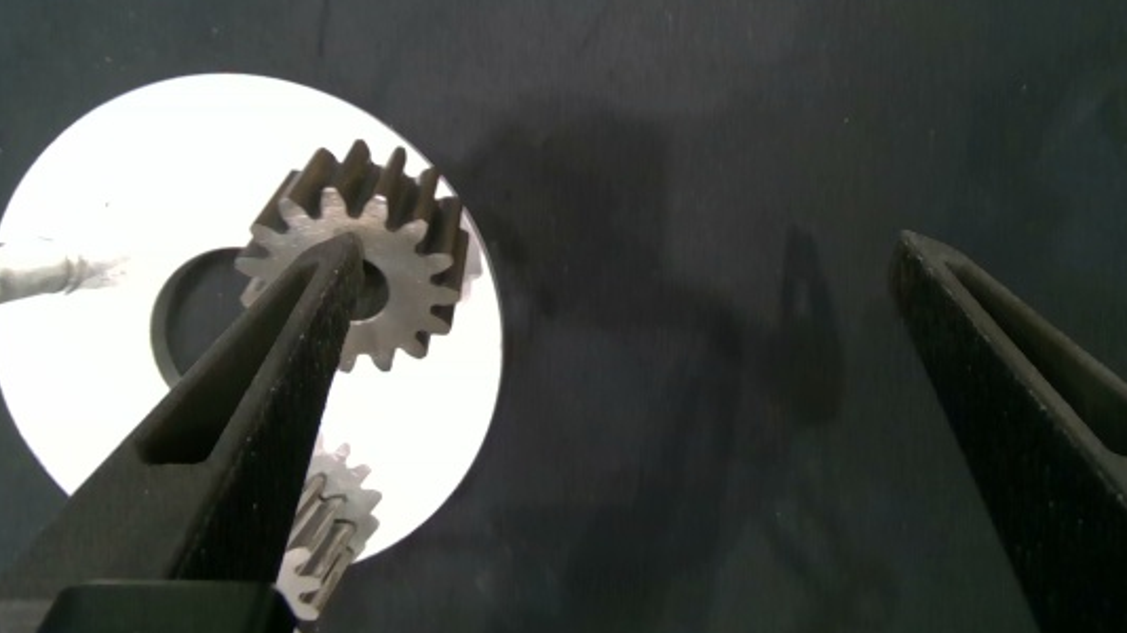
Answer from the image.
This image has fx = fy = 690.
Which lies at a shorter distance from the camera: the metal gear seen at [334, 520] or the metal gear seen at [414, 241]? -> Going with the metal gear seen at [414, 241].
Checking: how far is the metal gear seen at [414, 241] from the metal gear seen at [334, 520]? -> I'd say 103 mm.
